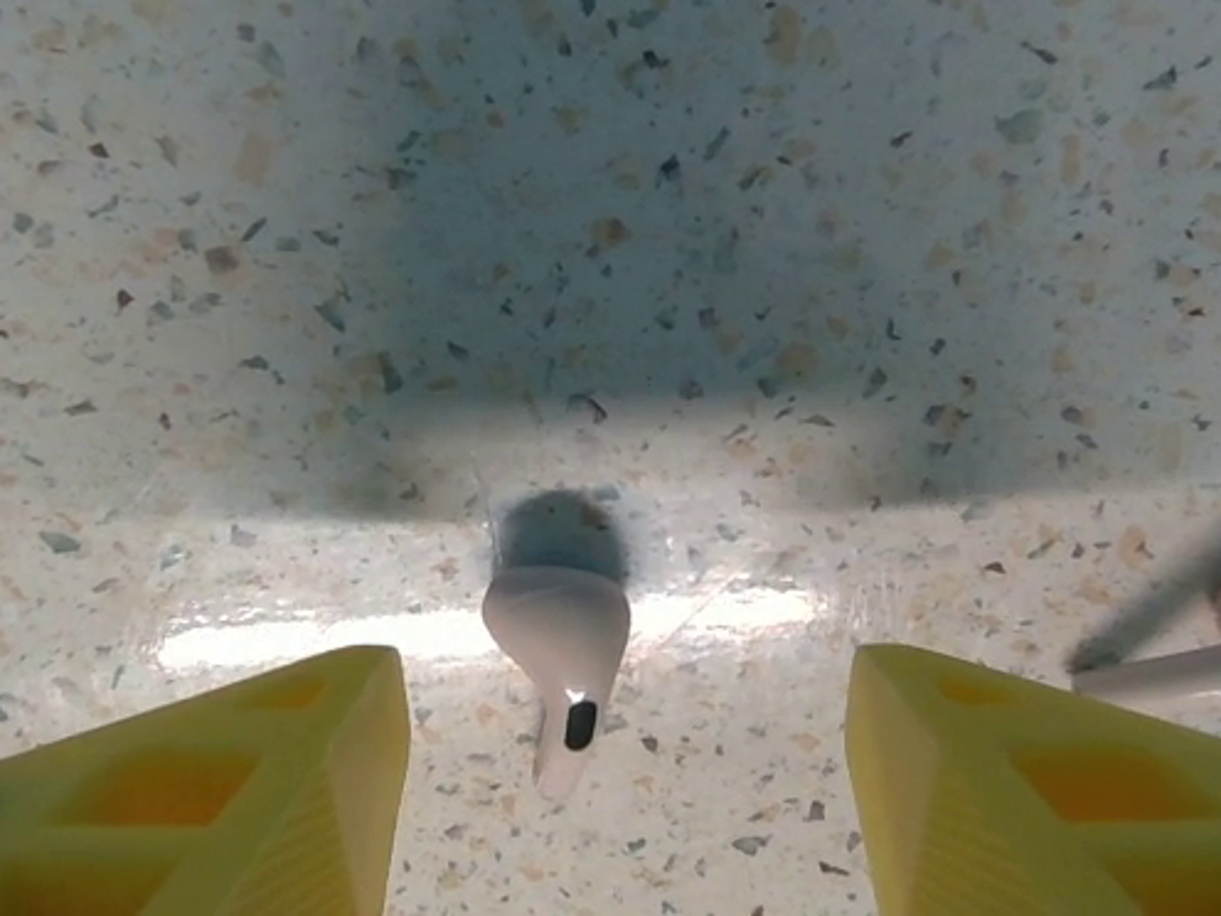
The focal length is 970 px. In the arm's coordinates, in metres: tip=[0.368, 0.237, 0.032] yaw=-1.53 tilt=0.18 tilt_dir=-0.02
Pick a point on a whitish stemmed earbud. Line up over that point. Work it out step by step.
Whitish stemmed earbud: at (555, 631)
Going straight down, the gripper lands at: (624, 634)
Offset right in the picture ≈ -0.007 m
Offset up in the picture ≈ 0.001 m
Picture right, in the arm's axes = (cos(yaw), sin(yaw)) = (cos(-1.53), sin(-1.53)) = (0.041, -0.999)
Picture up, in the arm's axes = (-sin(yaw), cos(yaw)) = (0.999, 0.041)
Move = offset right × picture right + offset up × picture up = -0.007 × (0.041, -0.999) + 0.001 × (0.999, 0.041) = (0.001, 0.007) m
Goal = tip + move = (0.368, 0.237) + (0.001, 0.007) = (0.369, 0.244) m
Length of the move = √(0.001² + 0.007²) = 0.007 m
Lined up before moving (within 0.02 m)? 0.007 < 0.02, so yes
